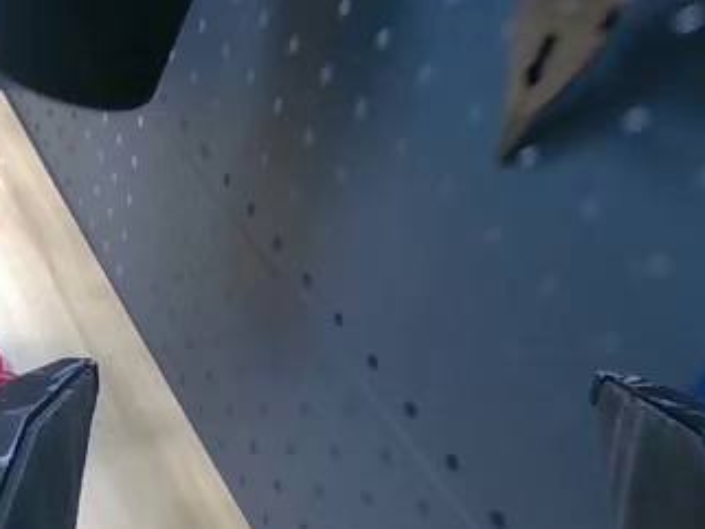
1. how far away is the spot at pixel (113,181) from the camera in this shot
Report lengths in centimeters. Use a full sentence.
From the viewpoint of this photo, the spot at pixel (113,181) is 49.7 centimeters away.
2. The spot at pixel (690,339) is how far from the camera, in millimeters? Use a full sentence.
The distance between the lens and the spot at pixel (690,339) is 207 millimeters.
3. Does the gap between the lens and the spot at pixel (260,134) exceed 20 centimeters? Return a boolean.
True
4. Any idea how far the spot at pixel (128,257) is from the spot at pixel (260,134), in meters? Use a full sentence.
The direct distance between the spot at pixel (128,257) and the spot at pixel (260,134) works out to 0.168 meters.
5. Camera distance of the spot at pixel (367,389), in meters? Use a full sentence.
Measured from the camera, the spot at pixel (367,389) is 0.314 meters away.
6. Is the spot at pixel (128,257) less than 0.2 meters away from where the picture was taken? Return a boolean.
False
